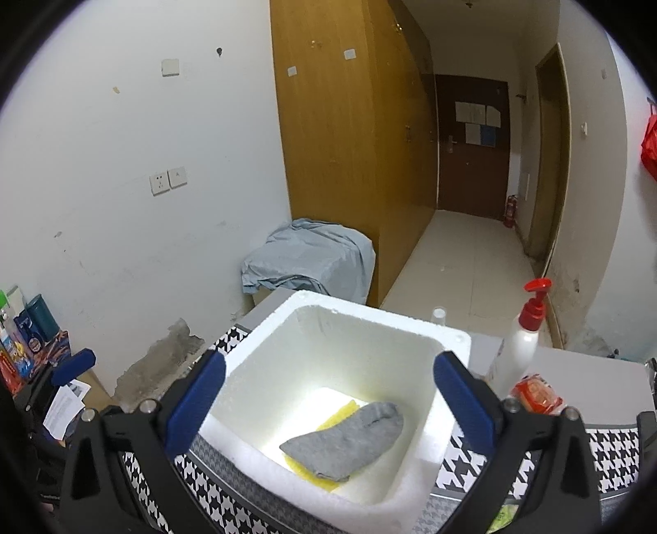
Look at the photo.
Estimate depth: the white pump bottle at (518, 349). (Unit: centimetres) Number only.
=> 19.5
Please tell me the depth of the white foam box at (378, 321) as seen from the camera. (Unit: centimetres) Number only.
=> 21.5
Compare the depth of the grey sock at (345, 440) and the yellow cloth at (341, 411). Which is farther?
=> yellow cloth
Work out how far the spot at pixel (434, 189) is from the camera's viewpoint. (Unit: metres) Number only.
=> 2.994
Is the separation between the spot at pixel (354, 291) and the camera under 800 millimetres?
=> no
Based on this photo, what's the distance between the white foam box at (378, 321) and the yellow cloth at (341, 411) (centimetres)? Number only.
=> 14.1
